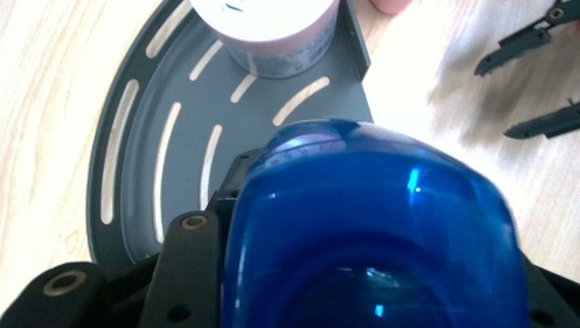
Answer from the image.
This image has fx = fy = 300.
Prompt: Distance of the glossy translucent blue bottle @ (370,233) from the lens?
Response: 6.3 cm

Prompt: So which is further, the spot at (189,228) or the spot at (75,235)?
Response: the spot at (75,235)

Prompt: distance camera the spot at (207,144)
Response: 24.3 cm

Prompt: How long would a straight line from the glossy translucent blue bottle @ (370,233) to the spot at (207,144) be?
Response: 20.1 cm

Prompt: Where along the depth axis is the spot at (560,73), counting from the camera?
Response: 22.2 cm

